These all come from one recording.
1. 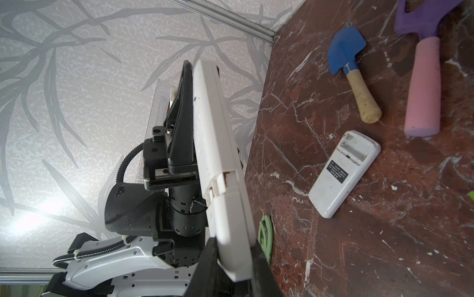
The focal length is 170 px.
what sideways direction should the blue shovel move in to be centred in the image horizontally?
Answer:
Left.
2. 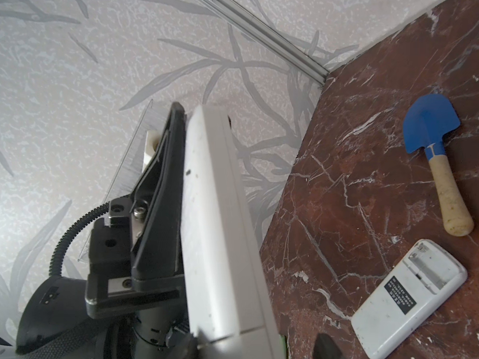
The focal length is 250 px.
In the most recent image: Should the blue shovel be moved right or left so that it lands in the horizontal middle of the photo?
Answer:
Left.
